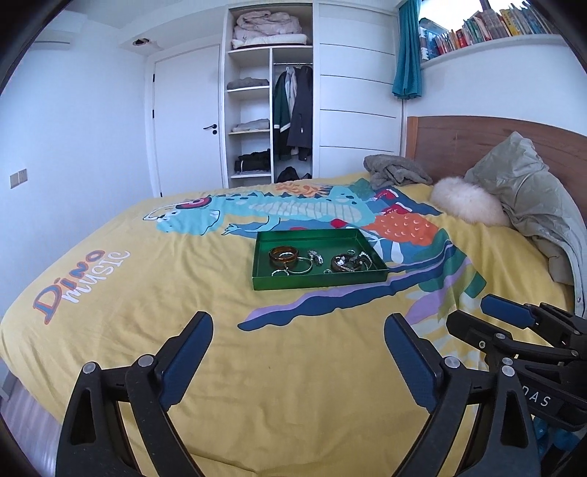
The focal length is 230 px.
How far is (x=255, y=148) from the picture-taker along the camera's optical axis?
2077mm

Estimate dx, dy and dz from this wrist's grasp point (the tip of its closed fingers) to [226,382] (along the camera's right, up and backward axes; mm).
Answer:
(-106, -161, -149)

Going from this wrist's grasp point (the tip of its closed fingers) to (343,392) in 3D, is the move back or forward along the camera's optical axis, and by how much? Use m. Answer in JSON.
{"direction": "forward", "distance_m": 0.138}

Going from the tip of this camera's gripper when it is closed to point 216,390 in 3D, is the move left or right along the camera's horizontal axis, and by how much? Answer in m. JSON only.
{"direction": "left", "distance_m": 0.119}

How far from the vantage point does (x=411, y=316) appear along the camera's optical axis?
383mm

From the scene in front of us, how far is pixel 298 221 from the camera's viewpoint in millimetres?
772

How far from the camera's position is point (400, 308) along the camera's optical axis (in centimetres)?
40.9

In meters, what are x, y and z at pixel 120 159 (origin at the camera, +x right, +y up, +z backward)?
(-1.789, 0.910, -1.607)

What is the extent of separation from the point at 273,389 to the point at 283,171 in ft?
6.204

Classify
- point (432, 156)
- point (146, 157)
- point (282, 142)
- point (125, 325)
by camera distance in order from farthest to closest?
point (146, 157) > point (282, 142) > point (432, 156) > point (125, 325)

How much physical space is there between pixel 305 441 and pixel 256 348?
17.4 centimetres

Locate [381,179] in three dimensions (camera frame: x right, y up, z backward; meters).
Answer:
(0.402, 0.339, -1.006)

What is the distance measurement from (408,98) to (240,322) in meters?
1.823

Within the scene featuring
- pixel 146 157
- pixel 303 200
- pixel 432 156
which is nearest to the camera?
pixel 303 200

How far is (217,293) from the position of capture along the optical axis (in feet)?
1.493

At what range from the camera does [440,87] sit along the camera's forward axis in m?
0.924

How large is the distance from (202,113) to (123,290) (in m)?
2.204

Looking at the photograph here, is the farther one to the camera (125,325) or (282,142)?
(282,142)

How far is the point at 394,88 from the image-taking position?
1.223m

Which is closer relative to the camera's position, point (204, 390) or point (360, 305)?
point (204, 390)

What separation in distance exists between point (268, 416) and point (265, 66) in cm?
246.4

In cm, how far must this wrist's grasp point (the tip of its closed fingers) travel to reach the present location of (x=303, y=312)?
29.0

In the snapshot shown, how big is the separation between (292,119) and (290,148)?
0.843 feet

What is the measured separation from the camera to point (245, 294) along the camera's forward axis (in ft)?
1.498

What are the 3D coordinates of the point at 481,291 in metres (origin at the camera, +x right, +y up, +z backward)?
(0.377, -0.086, -0.349)

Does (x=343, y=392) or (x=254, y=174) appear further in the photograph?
(x=254, y=174)

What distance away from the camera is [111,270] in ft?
1.645
